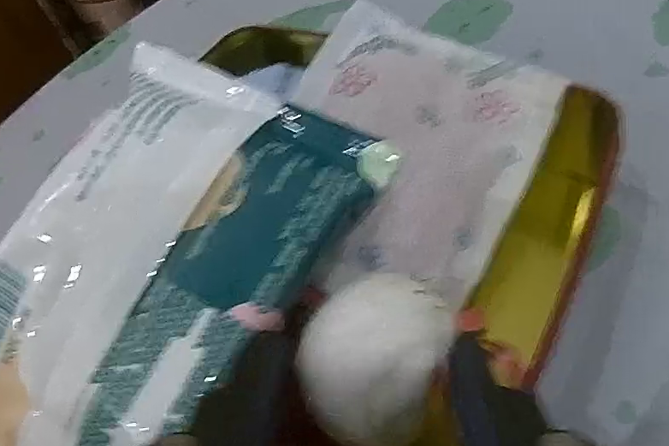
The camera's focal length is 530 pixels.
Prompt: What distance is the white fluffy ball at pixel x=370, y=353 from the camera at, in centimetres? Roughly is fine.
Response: 10 cm

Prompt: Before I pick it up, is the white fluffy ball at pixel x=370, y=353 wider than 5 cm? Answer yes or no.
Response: No

